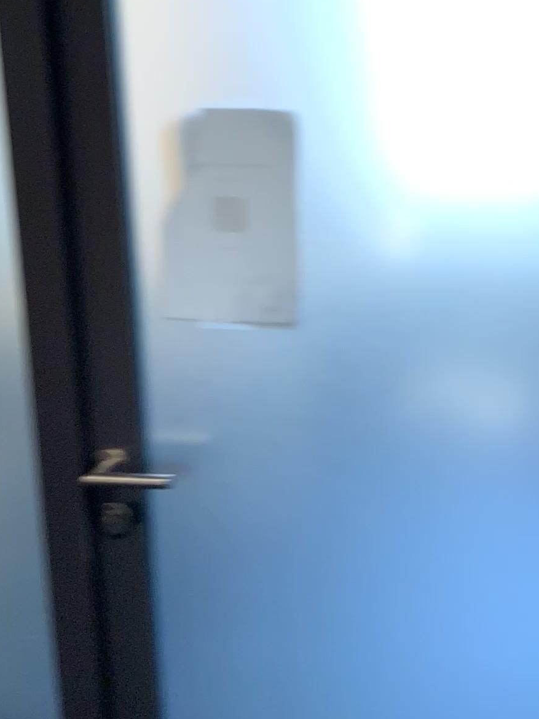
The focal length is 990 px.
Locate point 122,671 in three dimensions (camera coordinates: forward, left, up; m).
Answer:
(1.61, 0.23, -0.49)

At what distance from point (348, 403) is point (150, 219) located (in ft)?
1.24

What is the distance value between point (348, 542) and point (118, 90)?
27.9 inches

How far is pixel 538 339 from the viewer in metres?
1.24

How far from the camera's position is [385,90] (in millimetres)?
1207

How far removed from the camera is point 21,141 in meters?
1.39

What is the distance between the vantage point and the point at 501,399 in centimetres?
128

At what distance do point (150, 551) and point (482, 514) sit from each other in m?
0.52

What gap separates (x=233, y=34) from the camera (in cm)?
127

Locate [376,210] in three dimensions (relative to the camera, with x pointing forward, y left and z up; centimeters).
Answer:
(127, -14, 19)

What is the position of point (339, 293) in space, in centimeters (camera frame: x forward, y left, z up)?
(132, -9, 9)

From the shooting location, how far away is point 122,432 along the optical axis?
1.47 metres

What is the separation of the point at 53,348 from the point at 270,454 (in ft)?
1.15

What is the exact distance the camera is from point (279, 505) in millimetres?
1449

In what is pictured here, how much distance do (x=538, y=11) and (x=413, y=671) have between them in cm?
92

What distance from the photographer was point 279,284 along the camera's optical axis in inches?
53.6

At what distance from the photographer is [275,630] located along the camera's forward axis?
1510 mm
